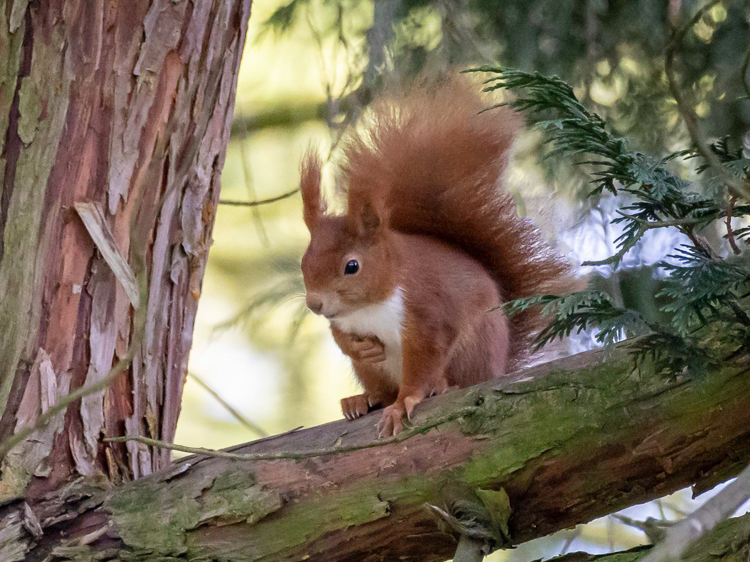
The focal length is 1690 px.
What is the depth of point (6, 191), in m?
0.875
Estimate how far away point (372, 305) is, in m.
0.990
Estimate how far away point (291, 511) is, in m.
0.819
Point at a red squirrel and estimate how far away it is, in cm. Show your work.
Position in the image: (425, 248)
Edges: (397, 433), (432, 86)
Size in the image = √((432 − 397)² + (433 − 86)²) = 349 px
True size ≈ 20.0 cm
Distance = focal length × true size / size in the image = 1690 × 20.0 / 349 = 96.8 cm
